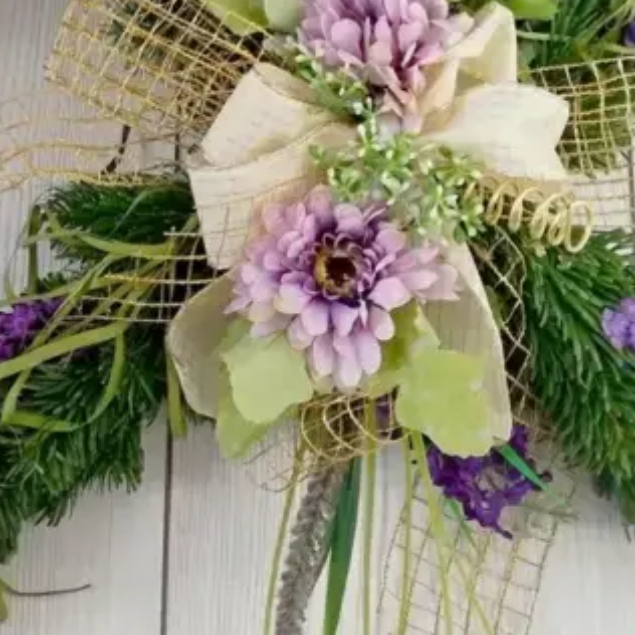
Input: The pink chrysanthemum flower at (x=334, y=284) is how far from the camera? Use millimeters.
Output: 716mm, roughly.
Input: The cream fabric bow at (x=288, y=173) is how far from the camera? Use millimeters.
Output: 738mm, roughly.
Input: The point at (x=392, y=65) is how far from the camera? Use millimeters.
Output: 728mm, roughly.
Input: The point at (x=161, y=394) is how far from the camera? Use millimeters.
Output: 794mm, roughly.
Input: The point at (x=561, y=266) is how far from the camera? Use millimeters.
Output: 760mm, roughly.
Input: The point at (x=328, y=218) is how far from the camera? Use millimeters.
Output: 719mm, roughly.
